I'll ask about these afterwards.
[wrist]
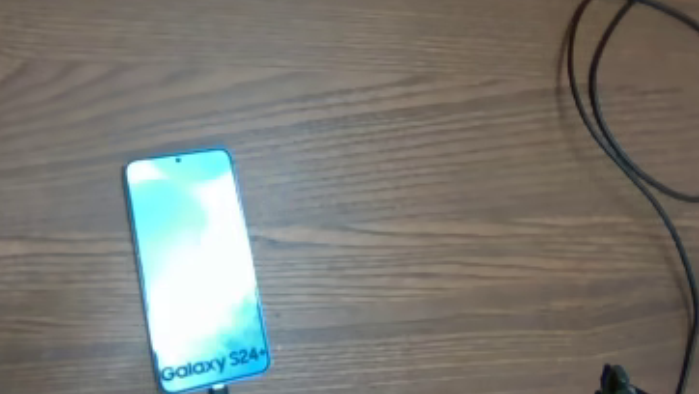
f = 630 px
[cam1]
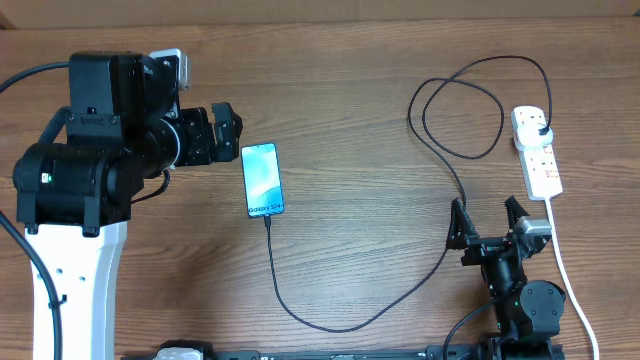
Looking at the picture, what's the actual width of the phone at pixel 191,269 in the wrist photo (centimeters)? About 7.6 cm.
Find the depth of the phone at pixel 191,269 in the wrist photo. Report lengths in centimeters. About 42.2 cm.
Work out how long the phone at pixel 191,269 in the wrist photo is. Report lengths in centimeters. About 15.5 cm.
